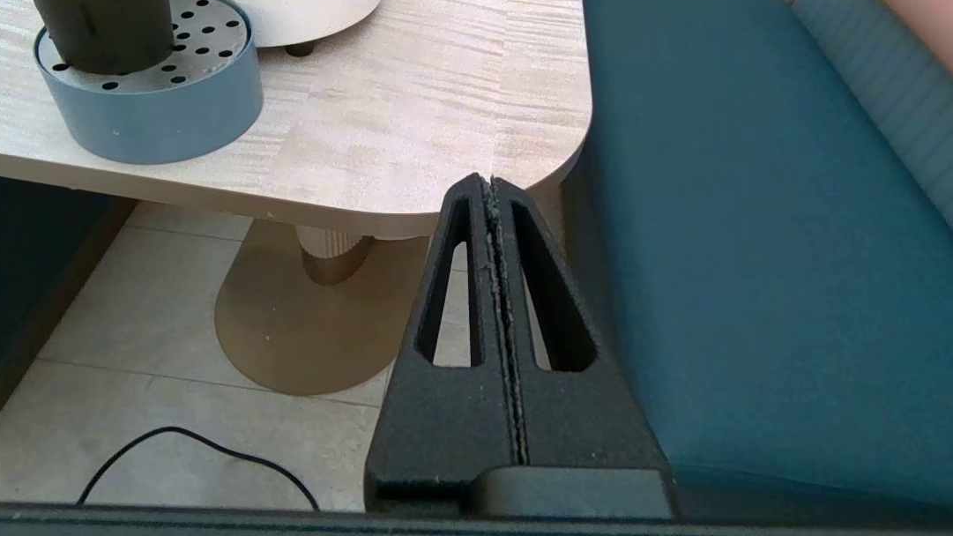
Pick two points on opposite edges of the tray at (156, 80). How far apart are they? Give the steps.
True size ≈ 11.4 cm
Edge pixels: (60, 112), (256, 49)
Apparent size = √((256 − 60)² + (112 − 49)²) = 206 px
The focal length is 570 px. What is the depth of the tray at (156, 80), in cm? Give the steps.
Distance from the camera = focal length × true size / apparent size = 570 × 11.4 / 206 = 31.5 cm
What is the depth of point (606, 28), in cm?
111.6
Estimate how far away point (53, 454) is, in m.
0.907
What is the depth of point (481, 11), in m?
0.492
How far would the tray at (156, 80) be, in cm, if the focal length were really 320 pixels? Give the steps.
Distance from the camera = focal length × true size / apparent size = 320 × 11.4 / 206 = 17.7 cm
